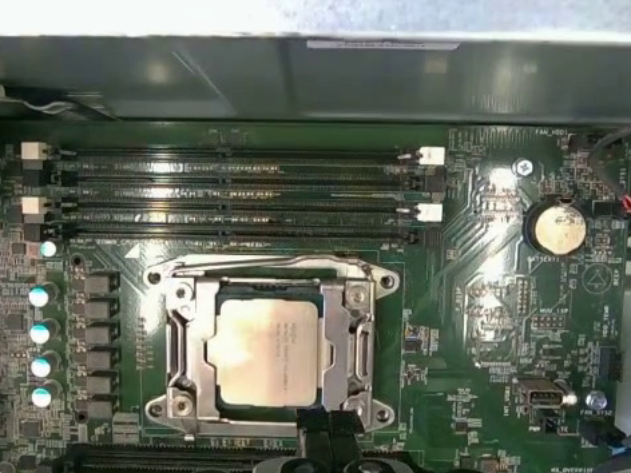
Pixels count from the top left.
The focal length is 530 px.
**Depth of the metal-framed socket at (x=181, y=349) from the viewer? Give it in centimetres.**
around 21.4 cm

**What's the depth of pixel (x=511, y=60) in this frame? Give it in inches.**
around 4.6 in

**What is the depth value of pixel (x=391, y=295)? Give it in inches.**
around 8.6 in

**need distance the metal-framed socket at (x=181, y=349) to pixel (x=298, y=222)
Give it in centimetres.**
around 7.1 cm

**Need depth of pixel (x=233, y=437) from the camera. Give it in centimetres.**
around 22.3 cm

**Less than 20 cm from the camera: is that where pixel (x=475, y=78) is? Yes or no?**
yes

